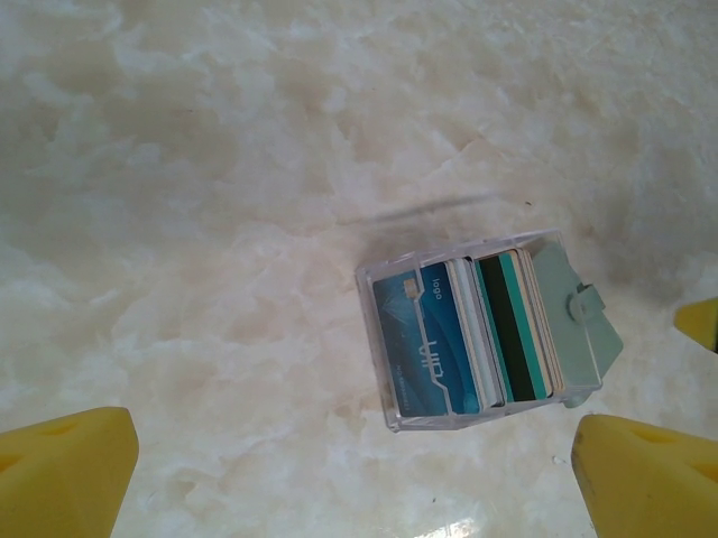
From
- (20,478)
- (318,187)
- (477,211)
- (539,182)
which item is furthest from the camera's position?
(539,182)

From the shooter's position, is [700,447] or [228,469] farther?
[228,469]

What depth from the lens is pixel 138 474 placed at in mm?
222

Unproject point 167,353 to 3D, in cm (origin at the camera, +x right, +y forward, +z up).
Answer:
(-10.0, 23.9, -4.4)

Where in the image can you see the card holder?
(578, 315)

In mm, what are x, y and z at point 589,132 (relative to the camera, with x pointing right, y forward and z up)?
(223, 410, 131)

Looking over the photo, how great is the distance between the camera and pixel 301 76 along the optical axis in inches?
12.06

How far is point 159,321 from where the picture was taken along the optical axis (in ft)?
0.789

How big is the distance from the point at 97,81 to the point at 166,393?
0.184 meters

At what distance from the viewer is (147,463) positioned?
0.224 metres

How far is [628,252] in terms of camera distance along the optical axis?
1.299ft

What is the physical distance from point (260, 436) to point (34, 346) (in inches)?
4.88

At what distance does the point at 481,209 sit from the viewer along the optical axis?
342 mm

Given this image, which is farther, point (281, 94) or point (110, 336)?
point (281, 94)

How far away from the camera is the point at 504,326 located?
0.255m

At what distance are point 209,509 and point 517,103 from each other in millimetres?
381

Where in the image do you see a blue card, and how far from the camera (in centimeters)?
(432, 337), 25.2 centimeters

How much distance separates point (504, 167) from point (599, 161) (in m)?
0.117

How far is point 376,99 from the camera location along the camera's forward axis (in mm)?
326
